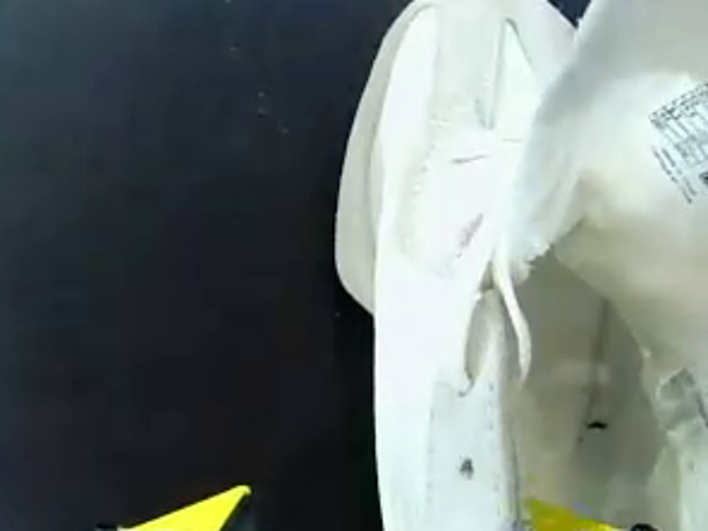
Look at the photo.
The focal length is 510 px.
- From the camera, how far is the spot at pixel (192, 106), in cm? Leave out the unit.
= 19.8
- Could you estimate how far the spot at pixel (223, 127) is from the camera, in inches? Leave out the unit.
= 7.7
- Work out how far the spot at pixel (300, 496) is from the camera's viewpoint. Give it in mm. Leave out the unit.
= 171
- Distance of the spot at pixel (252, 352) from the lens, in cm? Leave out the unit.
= 18.0
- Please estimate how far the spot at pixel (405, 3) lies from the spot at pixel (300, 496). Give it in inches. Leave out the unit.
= 8.3
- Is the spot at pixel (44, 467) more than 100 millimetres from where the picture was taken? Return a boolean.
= true
